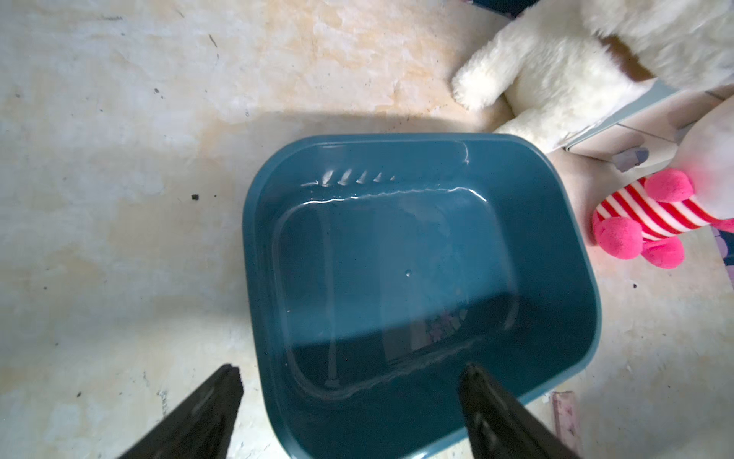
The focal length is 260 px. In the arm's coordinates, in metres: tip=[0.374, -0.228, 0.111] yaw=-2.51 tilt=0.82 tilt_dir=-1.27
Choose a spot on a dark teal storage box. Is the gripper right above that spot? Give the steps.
Dark teal storage box: pixel (416, 260)
Going straight down, the gripper lands at: (311, 347)
Error right in the image ≈ 0.086 m
Error up in the image ≈ 0.062 m
Image right, in the arm's axes = (cos(yaw), sin(yaw)) = (cos(-2.51), sin(-2.51)) = (-0.807, -0.590)
Image up, in the arm's axes = (-sin(yaw), cos(yaw)) = (0.590, -0.807)
Move = error right × image right + error up × image up = 0.086 × (-0.807, -0.590) + 0.062 × (0.590, -0.807) = (-0.033, -0.101) m
Target = tip + move = (0.374, -0.228) + (-0.033, -0.101) = (0.341, -0.329) m
Distance to move = √((-0.033)² + (-0.101)²) = 0.106 m
Lined up (within 0.02 m)? 0.106 ≥ 0.02, so no
